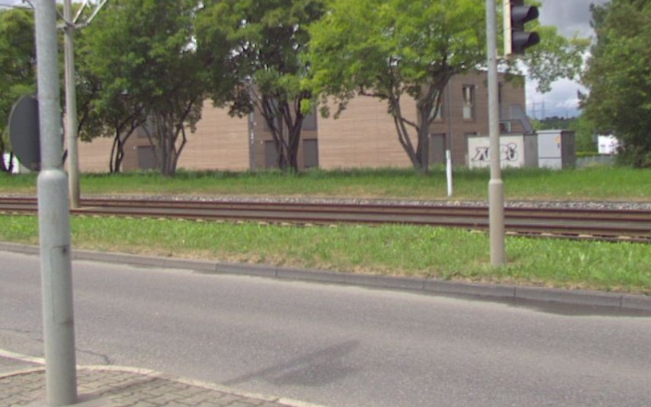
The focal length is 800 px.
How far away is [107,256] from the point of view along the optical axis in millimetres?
11599

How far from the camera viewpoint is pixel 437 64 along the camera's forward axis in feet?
85.2

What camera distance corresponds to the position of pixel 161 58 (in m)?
27.5

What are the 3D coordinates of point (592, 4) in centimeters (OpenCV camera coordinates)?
(1585, -1158, 4765)

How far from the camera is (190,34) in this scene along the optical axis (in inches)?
1120

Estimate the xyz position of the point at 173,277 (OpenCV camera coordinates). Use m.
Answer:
(-1.89, 0.88, 9.92)

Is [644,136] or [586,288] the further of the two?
[644,136]

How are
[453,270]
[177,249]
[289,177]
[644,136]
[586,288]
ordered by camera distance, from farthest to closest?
1. [644,136]
2. [289,177]
3. [177,249]
4. [453,270]
5. [586,288]

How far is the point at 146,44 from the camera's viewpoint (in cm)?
2811

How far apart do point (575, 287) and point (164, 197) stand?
2064cm

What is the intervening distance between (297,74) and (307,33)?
1.51 meters

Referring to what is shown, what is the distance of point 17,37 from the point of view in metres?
33.4

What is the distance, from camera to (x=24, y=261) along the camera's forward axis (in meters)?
11.9

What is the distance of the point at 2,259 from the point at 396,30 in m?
14.0

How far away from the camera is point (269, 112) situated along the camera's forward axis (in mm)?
52348

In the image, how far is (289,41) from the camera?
90.4 feet

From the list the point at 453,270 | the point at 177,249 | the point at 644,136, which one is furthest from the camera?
the point at 644,136

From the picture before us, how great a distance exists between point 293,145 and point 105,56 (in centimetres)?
810

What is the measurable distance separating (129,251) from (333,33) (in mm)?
15155

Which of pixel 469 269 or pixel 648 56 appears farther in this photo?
pixel 648 56

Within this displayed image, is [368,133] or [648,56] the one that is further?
[368,133]

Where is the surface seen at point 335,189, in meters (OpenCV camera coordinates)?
(0.28, -0.40, 23.64)

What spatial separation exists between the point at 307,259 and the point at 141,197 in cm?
1878
